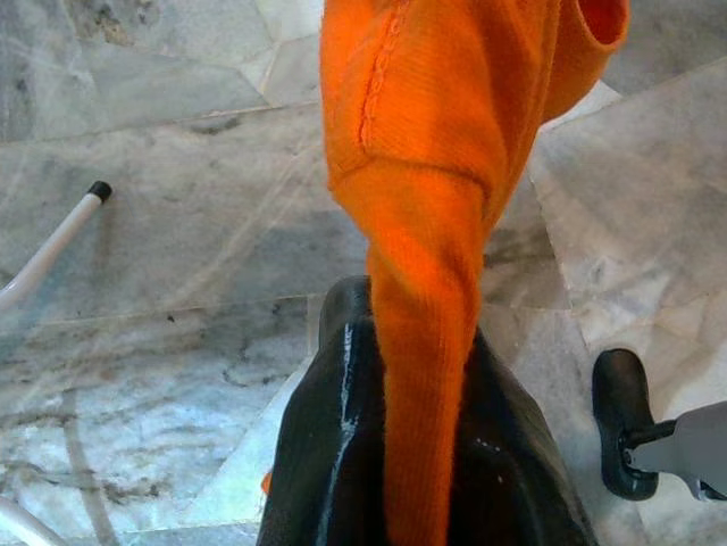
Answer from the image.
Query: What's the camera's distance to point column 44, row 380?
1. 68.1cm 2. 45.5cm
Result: 1
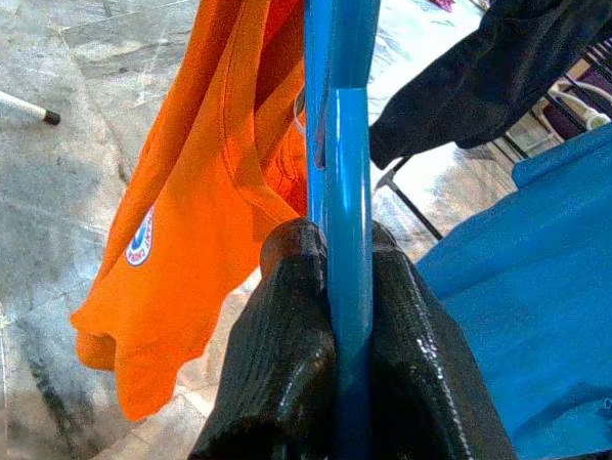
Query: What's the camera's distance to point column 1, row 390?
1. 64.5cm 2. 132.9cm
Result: 1
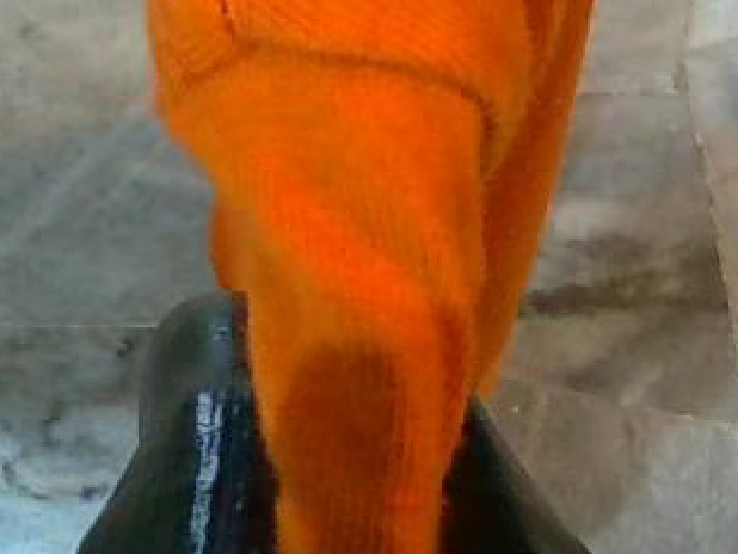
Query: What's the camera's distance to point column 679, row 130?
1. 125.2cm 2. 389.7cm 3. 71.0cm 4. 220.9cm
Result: 3
